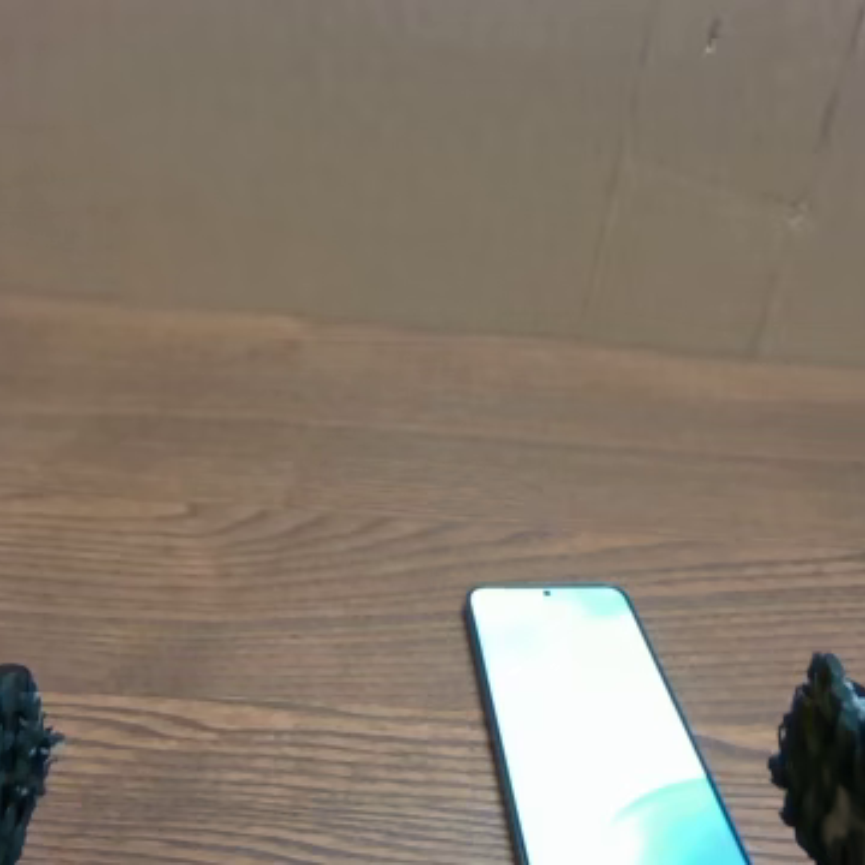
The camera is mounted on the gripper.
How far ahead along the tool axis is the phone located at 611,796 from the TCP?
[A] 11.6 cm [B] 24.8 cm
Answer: A
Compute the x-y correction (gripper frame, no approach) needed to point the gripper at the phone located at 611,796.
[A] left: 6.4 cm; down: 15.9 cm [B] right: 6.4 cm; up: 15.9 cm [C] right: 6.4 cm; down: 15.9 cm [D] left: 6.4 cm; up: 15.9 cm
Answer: C
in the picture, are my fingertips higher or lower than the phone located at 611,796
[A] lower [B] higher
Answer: B
